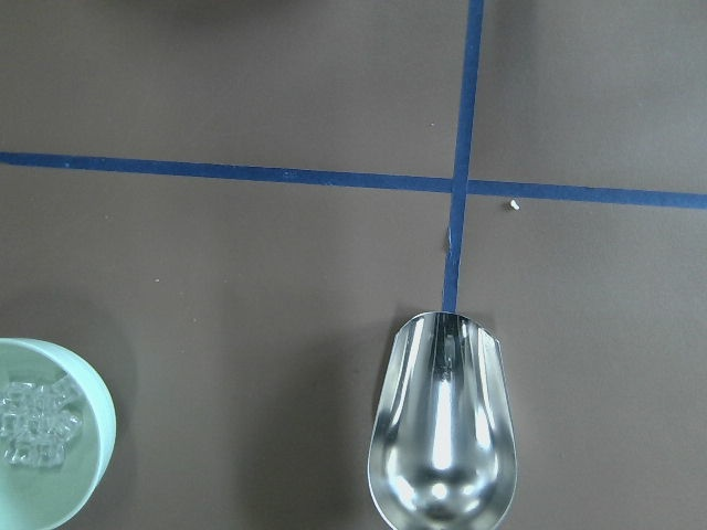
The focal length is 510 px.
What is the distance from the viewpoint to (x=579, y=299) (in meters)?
0.355

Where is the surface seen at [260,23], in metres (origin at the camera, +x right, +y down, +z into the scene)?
(-0.067, -0.169, 0.359)

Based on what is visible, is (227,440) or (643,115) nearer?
(643,115)

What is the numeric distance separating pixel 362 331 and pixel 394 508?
12.0 centimetres

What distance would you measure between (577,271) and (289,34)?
0.260 m

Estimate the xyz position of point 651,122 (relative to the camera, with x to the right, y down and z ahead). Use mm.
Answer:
(200, -95, 343)

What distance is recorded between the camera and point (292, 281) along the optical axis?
1.216 feet

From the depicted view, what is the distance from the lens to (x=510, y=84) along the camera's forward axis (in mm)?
349

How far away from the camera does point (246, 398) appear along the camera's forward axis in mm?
380

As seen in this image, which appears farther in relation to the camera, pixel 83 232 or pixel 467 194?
pixel 83 232

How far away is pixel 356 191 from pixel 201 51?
14.9 centimetres

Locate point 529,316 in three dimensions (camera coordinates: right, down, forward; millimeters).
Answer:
(123, 37, 359)

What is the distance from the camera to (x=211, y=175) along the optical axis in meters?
0.370

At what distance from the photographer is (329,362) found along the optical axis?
0.373 metres

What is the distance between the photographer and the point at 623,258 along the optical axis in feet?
1.152

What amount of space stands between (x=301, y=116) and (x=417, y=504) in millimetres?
279

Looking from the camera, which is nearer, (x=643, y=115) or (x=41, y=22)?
(x=643, y=115)

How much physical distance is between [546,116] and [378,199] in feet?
0.417

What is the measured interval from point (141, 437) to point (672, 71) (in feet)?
1.505

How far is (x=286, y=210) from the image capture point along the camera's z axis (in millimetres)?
367

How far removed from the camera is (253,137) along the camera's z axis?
36.5cm
